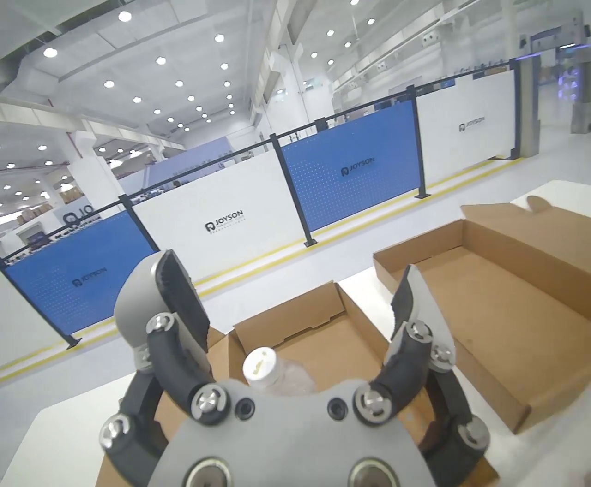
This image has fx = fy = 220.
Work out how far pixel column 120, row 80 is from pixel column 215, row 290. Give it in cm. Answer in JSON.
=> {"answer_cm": 360.9}
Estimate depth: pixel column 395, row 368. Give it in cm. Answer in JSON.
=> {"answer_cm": 7.3}
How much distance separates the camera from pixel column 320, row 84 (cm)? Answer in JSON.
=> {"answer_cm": 359.5}
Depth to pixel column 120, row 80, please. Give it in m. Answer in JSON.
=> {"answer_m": 3.114}
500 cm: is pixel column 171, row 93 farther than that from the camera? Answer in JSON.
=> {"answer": false}
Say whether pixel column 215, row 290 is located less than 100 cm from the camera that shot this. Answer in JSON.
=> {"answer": false}
